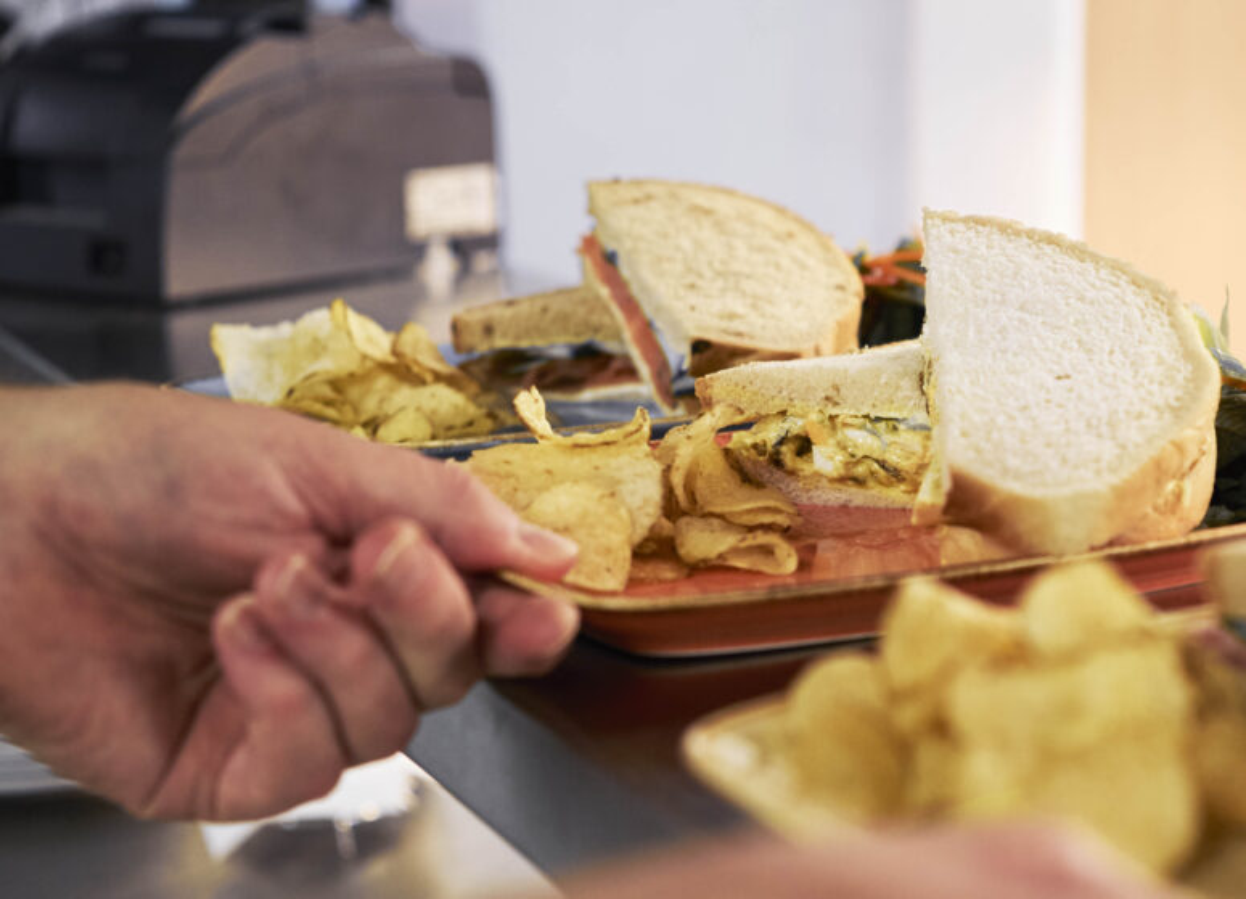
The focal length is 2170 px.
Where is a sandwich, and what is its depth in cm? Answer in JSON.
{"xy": [1000, 401], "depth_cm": 60.8}
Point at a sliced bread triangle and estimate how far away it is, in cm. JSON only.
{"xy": [727, 267], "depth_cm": 92.4}
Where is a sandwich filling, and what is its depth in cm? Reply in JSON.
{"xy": [841, 449], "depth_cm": 66.2}
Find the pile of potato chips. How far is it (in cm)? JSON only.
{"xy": [639, 499], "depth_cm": 60.4}
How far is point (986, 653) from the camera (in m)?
0.42
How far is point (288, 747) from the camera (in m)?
0.55
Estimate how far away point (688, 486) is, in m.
0.63
